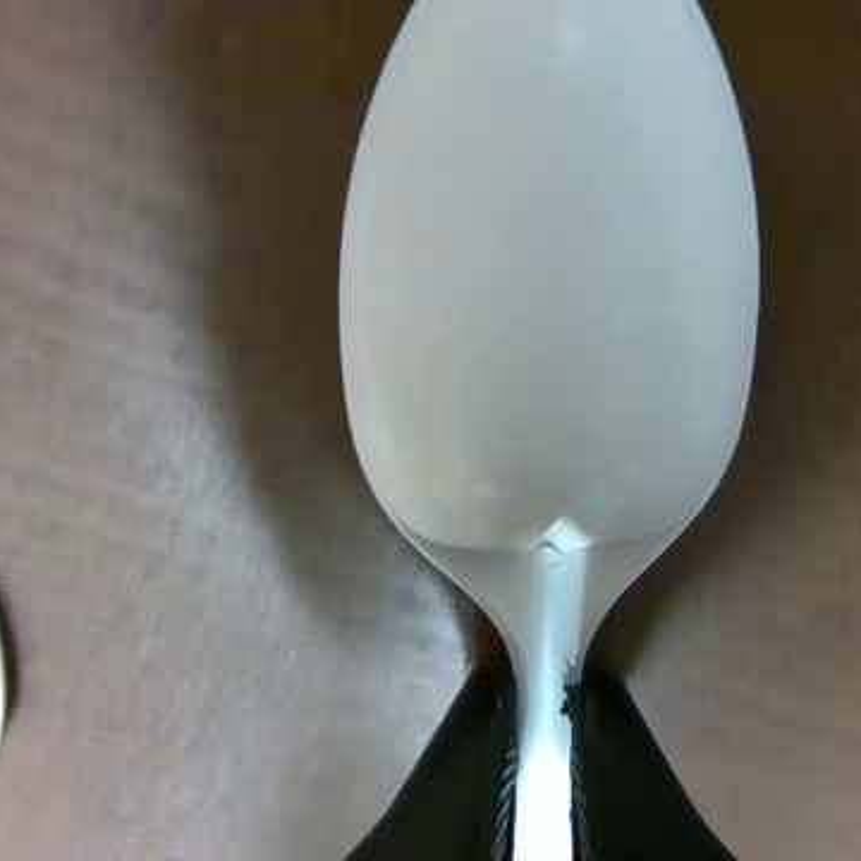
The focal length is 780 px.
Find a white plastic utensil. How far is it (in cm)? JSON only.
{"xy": [553, 223], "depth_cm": 6.4}
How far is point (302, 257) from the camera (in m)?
0.07
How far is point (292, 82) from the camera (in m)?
0.06
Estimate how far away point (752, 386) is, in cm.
7.5
